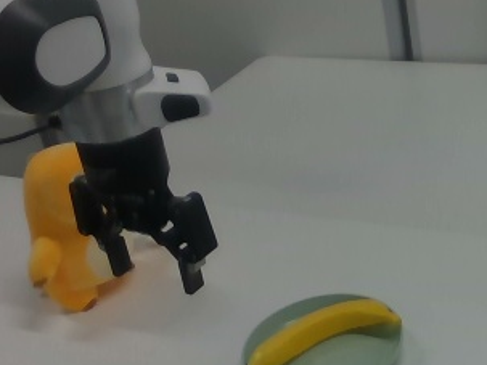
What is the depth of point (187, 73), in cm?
87.9
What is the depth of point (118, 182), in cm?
86.3
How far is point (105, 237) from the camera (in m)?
0.948
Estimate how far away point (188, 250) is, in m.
0.897
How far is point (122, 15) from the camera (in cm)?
79.8
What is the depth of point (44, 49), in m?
0.717
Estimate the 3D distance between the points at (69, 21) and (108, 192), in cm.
18.2
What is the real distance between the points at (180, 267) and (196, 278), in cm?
1.9
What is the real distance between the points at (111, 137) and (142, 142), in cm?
3.1
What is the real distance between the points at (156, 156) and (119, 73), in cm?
9.0
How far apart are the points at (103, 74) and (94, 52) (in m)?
0.048
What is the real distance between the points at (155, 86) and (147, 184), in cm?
9.0
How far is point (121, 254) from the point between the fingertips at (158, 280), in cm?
4.8
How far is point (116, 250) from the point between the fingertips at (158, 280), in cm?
5.2
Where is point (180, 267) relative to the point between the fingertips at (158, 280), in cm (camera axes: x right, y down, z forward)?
3.2, -1.2, -4.6
